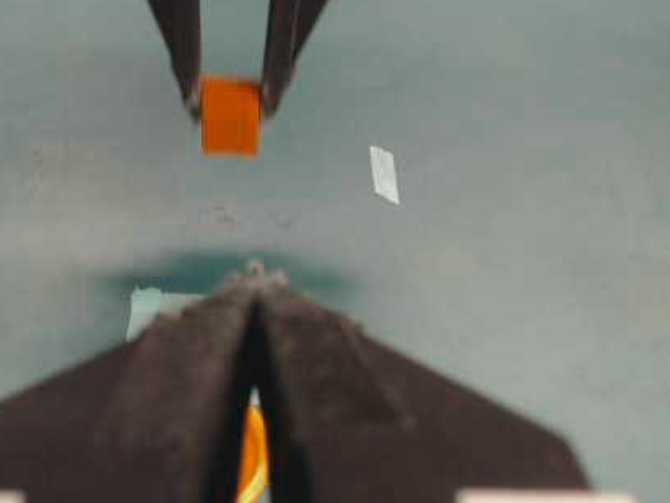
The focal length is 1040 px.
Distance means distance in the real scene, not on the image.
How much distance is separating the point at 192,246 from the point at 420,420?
15.71 inches

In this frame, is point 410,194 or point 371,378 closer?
point 371,378

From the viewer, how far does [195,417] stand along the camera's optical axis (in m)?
0.076

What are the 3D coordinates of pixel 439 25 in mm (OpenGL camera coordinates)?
(60, 130, -606)

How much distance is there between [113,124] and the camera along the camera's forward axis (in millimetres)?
521

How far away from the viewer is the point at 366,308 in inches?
17.84

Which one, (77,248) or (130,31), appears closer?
(77,248)

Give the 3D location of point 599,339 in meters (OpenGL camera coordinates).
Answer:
(0.114, -0.038, -0.457)

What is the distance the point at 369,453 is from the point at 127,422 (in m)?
0.018

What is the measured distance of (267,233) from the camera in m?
0.478

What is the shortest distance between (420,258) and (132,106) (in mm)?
172

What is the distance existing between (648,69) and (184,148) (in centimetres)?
26.8

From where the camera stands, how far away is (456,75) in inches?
22.63

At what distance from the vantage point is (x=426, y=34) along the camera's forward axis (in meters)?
0.598

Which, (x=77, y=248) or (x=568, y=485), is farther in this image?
(x=77, y=248)

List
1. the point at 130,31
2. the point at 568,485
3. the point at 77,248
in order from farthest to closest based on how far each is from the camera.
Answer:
the point at 130,31 > the point at 77,248 > the point at 568,485

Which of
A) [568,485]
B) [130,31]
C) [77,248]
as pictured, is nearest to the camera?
[568,485]

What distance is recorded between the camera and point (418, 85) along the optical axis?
56.6 cm

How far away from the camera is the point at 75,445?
7.0 centimetres

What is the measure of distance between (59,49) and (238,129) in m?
0.233

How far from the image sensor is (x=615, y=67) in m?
0.595

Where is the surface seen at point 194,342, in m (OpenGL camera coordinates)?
(-0.013, -0.008, -0.096)

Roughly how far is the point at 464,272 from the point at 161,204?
0.144m
